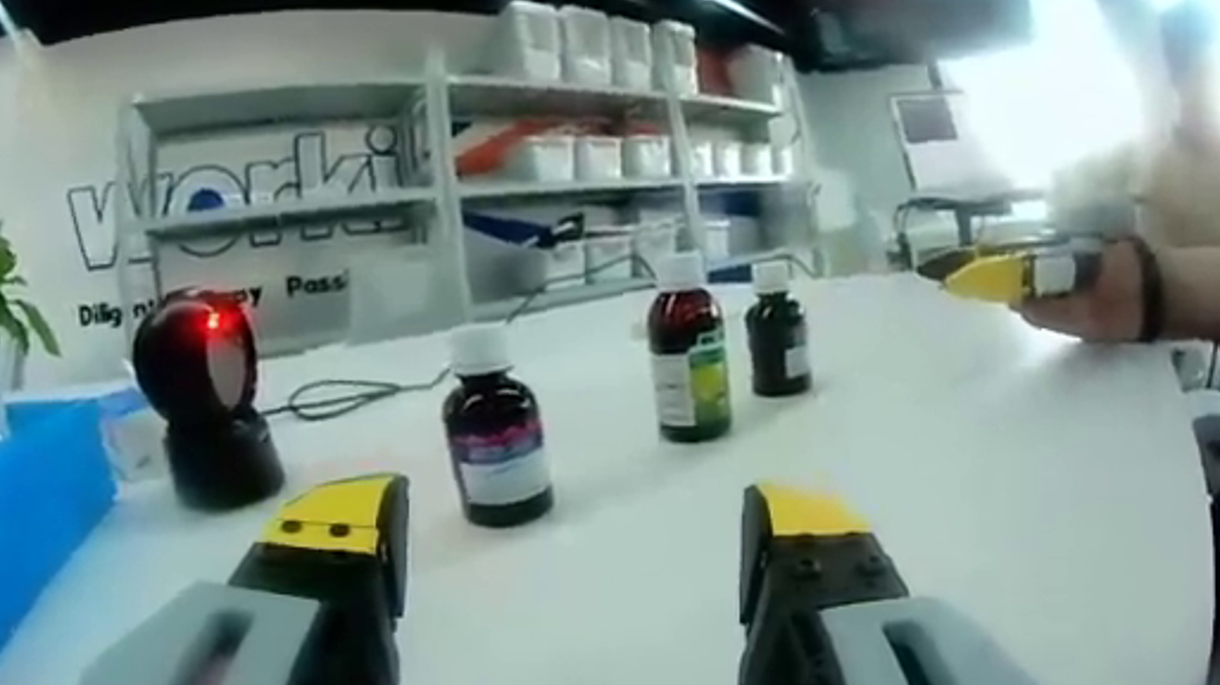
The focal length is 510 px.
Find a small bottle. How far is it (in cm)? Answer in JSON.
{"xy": [491, 415], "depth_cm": 22.1}
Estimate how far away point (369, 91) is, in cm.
222.7
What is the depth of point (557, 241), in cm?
241.2
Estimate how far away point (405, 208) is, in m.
2.641
